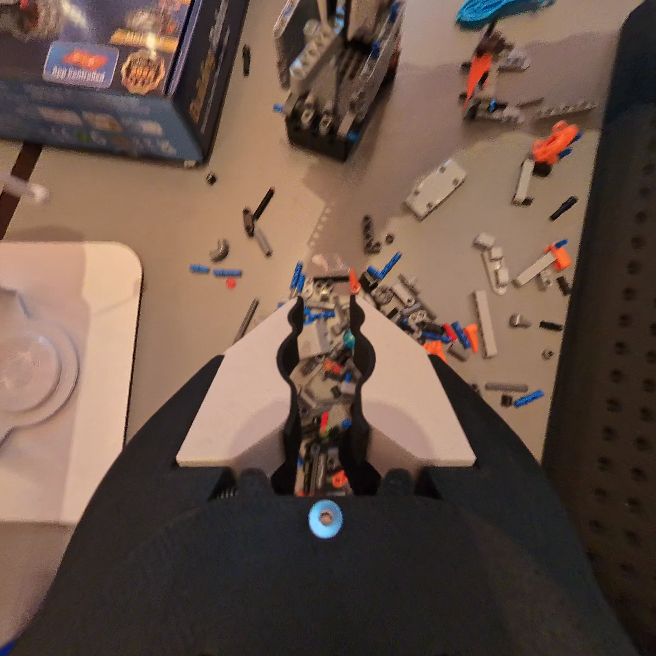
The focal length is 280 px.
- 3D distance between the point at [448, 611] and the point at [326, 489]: 19.6 centimetres
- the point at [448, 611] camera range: 3.9 centimetres
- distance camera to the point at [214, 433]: 6.8 centimetres
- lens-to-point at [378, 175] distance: 25.1 centimetres
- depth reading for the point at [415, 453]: 6.4 centimetres
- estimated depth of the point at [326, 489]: 21.5 centimetres
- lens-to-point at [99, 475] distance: 21.9 centimetres
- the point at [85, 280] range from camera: 24.0 centimetres
